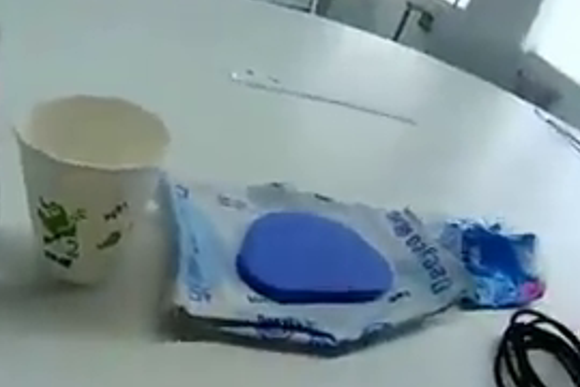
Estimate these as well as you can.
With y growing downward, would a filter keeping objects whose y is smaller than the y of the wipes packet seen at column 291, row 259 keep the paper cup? Yes.
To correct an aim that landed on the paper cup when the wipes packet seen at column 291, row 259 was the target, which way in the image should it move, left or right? Right.
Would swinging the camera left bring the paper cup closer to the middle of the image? Yes.
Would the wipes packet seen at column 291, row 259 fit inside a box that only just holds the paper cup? No.
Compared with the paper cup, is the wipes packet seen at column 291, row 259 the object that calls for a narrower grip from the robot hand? No.
